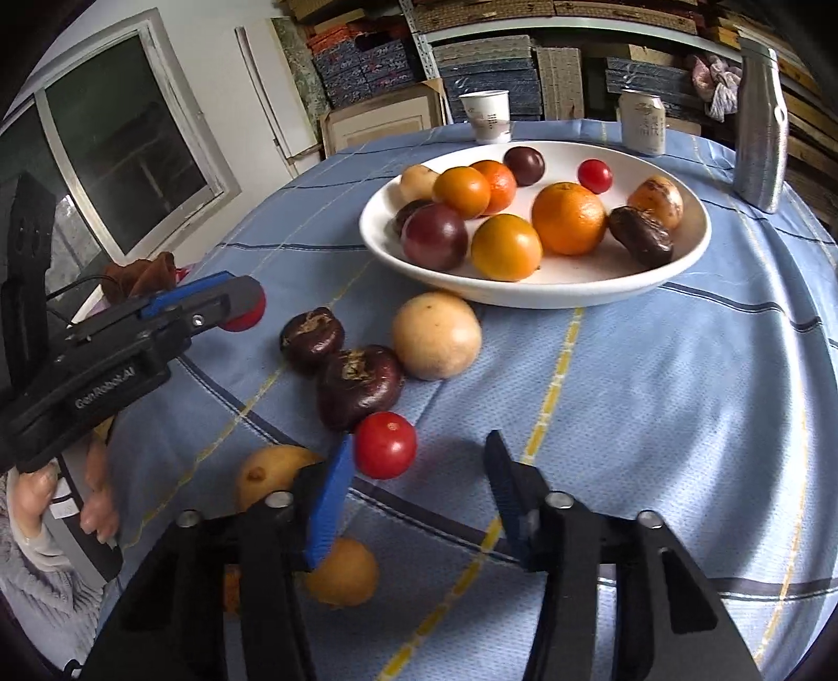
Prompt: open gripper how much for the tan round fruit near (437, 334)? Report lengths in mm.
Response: 40mm

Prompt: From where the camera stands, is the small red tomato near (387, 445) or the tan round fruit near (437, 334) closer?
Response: The small red tomato

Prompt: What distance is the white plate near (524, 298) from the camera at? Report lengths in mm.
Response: 134mm

